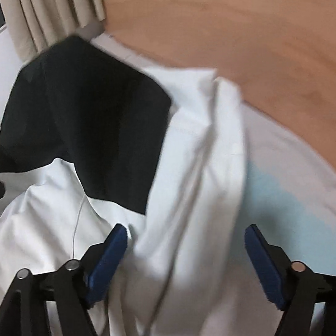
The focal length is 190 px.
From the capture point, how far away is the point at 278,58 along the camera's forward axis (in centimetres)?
28.1

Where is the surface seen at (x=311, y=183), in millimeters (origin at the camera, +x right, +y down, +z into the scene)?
(275, 27, 290)

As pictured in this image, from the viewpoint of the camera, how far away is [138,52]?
0.617m

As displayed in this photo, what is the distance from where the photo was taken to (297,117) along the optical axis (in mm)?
325

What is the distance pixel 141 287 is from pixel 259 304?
0.594 feet

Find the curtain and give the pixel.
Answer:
(53, 6)

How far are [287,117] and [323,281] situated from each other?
0.377 meters

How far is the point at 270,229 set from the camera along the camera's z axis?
10.57 inches

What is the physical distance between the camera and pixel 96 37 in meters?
0.808

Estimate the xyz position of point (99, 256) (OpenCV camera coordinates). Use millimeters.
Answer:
(-32, 39, 76)

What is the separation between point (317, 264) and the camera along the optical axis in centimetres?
23.0

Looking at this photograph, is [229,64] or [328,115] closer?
[328,115]

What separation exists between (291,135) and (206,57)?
0.284m

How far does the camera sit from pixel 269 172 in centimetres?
30.7

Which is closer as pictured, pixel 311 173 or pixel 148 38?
pixel 311 173

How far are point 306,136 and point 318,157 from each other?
0.170 ft

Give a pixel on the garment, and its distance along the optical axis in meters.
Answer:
(84,126), 0.155 meters

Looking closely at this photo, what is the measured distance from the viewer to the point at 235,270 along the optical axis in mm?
214

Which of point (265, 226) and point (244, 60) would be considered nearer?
point (265, 226)
